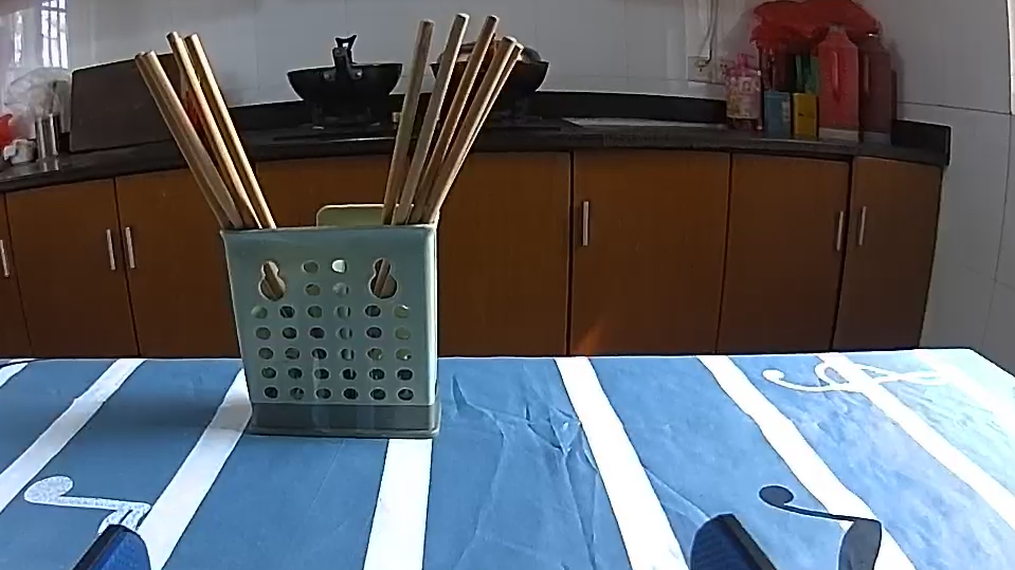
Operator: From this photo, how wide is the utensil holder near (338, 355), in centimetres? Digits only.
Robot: 12.8
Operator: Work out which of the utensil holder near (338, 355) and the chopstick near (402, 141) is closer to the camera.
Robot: chopstick
